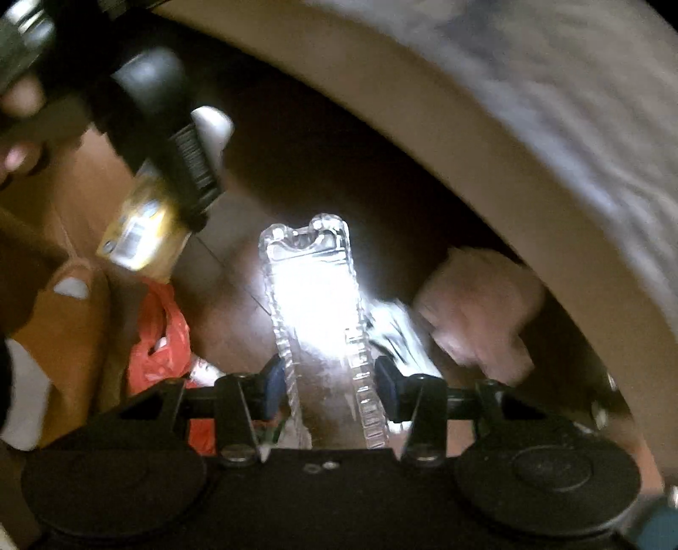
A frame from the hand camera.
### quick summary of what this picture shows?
A black gripper is around a brightly lit clear plastic item, with a crumpled bag, a yellow packet and a brown slipper at the left and a curved tan edge at the upper right.

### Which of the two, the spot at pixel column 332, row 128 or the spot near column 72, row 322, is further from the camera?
the spot at pixel column 332, row 128

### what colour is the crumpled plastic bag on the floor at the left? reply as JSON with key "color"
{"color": "red"}

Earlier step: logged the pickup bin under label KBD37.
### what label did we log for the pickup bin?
The pickup bin was logged under label KBD37.

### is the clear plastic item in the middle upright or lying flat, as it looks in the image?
upright in the image

